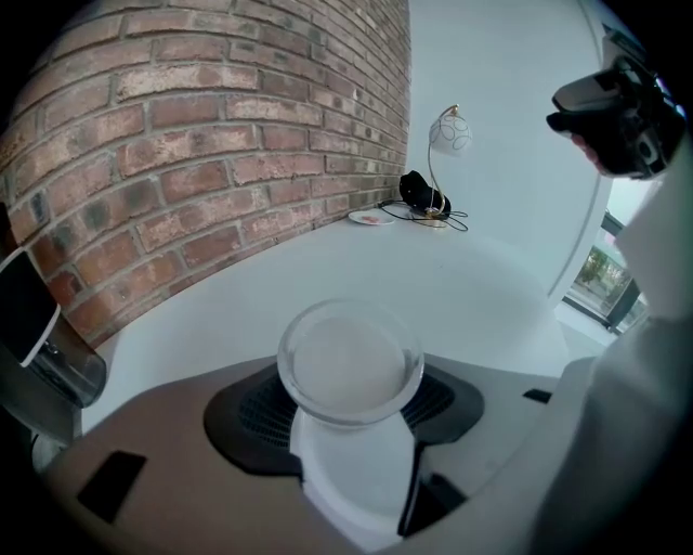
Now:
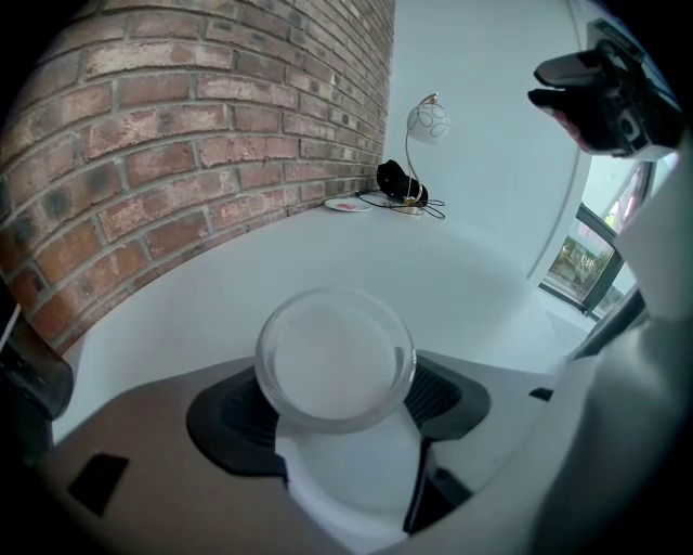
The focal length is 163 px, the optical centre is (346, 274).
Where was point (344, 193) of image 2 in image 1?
[368, 205]
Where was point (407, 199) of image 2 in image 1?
[430, 211]
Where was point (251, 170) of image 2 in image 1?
[280, 187]
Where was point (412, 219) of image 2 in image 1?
[434, 232]
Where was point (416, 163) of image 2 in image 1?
[438, 175]
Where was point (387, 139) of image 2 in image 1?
[409, 149]
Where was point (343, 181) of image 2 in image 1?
[367, 193]
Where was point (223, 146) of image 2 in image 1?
[254, 165]
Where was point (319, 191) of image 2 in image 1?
[344, 204]
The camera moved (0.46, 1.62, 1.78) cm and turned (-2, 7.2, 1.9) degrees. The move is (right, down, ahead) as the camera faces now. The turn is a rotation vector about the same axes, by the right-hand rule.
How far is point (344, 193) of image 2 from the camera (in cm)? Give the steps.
Match in image 1: (368, 205)
Lens distortion: small
Without the rotation = (368, 205) rotated by (2, -7.2, -1.9) degrees = (345, 198)
Disparity in y = 198 − 193 = 5 px, too small to triangulate
Depth ≈ 61.0 cm
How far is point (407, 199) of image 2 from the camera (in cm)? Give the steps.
Match in image 1: (430, 211)
Lens distortion: too large to triangulate
Depth ≈ 55.3 cm
